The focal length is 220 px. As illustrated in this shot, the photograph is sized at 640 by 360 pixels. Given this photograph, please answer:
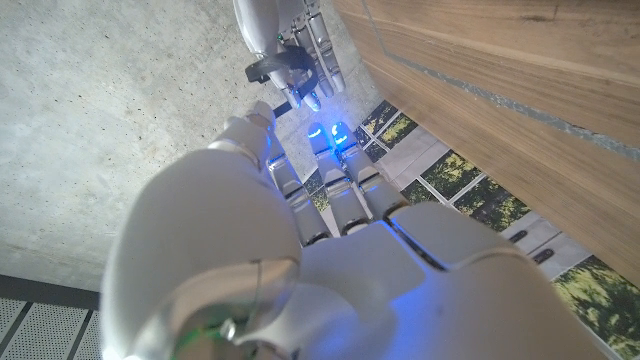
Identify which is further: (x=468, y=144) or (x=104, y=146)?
(x=104, y=146)

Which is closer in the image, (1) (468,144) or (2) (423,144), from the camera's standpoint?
(1) (468,144)

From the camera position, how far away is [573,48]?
20.1 cm

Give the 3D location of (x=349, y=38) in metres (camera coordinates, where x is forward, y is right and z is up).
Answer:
(0.750, 0.116, 0.452)

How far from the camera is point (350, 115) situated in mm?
902

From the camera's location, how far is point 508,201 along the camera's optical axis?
47.9 cm

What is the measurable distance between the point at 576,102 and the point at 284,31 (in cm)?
32.5

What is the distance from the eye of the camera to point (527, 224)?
0.441 metres

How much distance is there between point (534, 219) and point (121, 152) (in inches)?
45.77

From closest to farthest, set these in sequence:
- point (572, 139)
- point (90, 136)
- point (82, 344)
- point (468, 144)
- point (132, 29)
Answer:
point (572, 139), point (468, 144), point (132, 29), point (90, 136), point (82, 344)

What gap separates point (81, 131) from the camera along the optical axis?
0.713 m

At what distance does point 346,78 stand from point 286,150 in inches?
13.22

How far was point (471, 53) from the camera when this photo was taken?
12.30 inches

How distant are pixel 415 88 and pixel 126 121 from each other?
88.2 cm

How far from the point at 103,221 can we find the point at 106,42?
2.066ft

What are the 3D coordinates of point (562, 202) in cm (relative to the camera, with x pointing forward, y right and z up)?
(35.1, 38.8, -2.5)

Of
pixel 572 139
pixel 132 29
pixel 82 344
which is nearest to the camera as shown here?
pixel 572 139

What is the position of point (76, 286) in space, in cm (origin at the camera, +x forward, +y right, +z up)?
(102.3, -108.8, -42.5)

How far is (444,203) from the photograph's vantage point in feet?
1.839

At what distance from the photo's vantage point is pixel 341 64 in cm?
78.8

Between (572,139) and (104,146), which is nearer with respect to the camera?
(572,139)

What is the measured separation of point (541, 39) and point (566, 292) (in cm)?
38.4

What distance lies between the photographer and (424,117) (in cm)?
62.3
